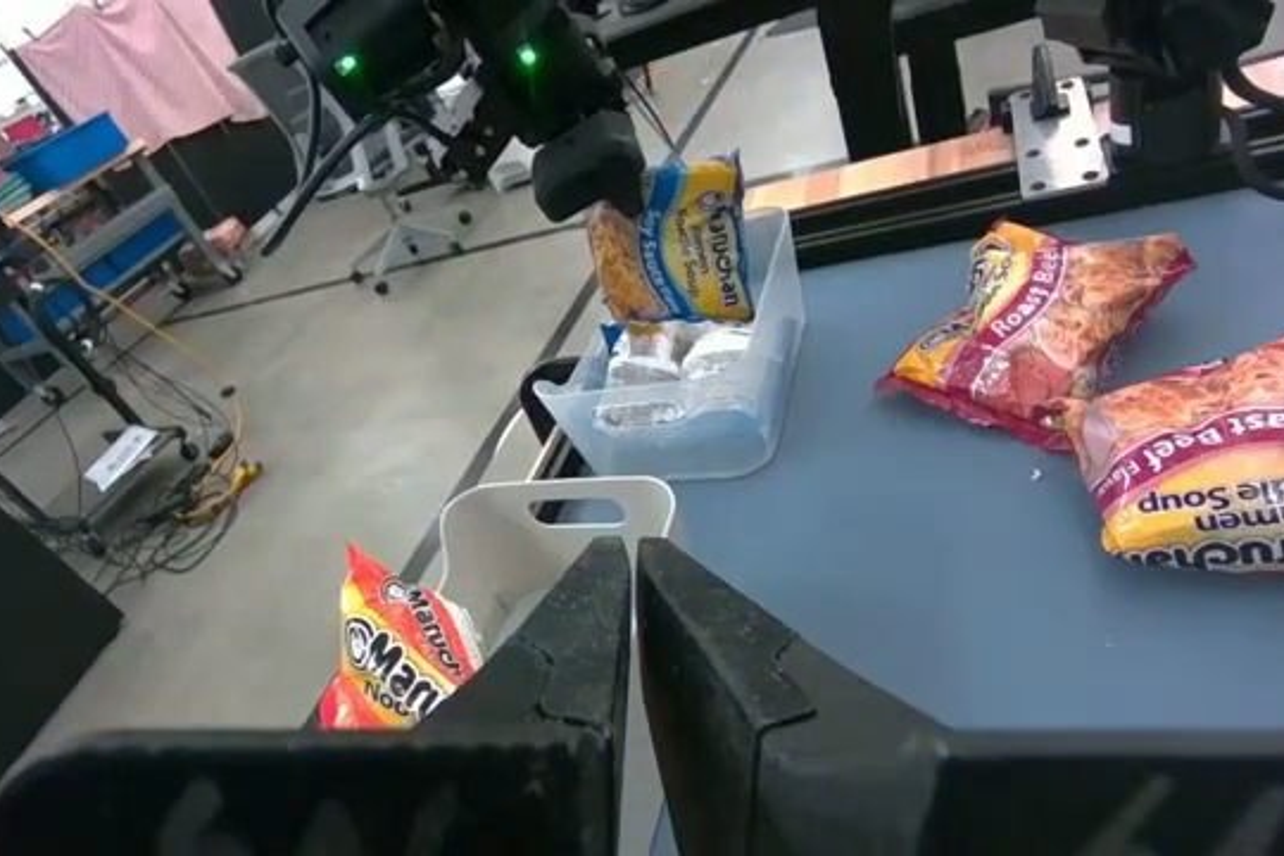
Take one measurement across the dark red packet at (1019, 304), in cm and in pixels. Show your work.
Real size ≈ 8.6 cm
Edges: (971, 272), (1105, 362)
Size in the image = √((1105 - 971)² + (362 - 272)²) = 161 px
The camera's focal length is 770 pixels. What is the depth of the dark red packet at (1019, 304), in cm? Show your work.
Depth = focal length × real size / size in the image = 770 × 8.6 / 161 = 41.1 cm
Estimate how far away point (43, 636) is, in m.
2.084
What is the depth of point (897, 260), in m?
0.564
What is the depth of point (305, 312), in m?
3.939
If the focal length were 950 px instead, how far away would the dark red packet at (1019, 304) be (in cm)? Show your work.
Depth = focal length × real size / size in the image = 950 × 8.6 / 161 = 50.7 cm
